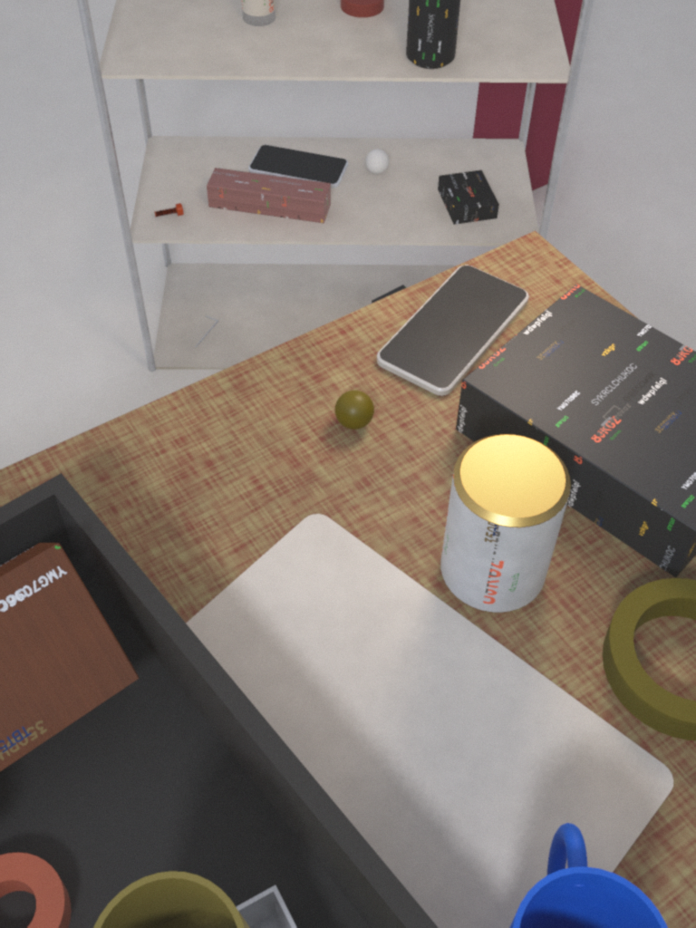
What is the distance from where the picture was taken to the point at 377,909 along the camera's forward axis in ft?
1.859

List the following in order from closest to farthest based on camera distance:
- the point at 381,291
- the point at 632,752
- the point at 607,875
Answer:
the point at 607,875 → the point at 632,752 → the point at 381,291

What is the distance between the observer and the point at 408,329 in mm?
899

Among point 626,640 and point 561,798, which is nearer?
point 561,798

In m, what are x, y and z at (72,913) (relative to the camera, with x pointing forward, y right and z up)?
(0.608, -0.156, -0.255)

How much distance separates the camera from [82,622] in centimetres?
63.6

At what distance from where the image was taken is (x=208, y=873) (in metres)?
0.623

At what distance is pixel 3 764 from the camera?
2.007ft

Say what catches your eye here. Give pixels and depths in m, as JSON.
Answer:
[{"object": "mug", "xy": [583, 893], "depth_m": 0.540}, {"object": "ball", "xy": [354, 410], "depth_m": 0.817}]

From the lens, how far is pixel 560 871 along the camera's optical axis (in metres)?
0.517

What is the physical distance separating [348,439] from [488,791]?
294 mm

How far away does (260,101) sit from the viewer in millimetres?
2370

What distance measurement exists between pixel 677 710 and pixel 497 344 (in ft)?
1.159

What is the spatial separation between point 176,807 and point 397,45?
1.150 m

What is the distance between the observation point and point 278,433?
0.836m

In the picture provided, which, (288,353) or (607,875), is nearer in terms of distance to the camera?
(607,875)

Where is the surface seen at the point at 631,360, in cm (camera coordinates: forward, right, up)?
(81.0, 21.5, 7.9)

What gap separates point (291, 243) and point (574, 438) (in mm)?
968
